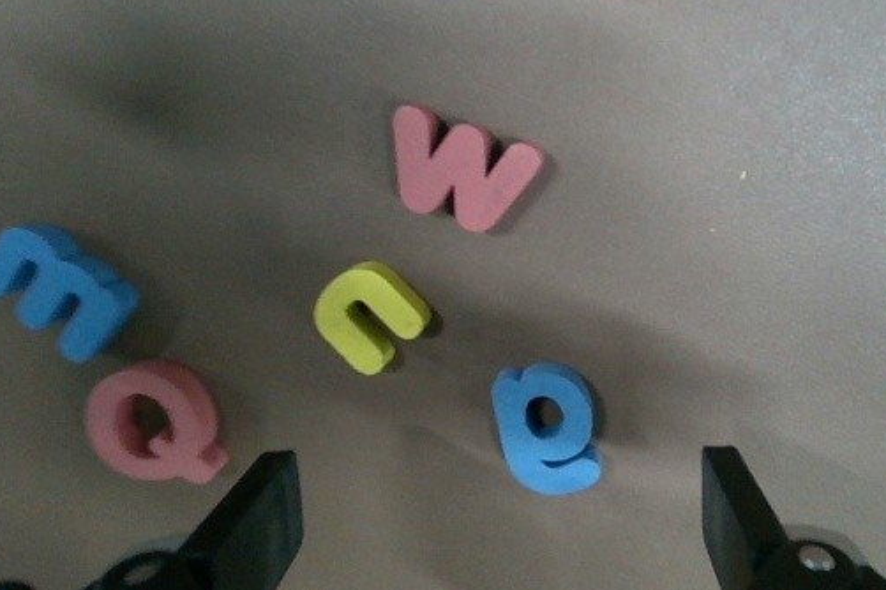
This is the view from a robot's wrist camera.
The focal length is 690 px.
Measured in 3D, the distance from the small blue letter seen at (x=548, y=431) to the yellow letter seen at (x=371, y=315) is 5 cm.
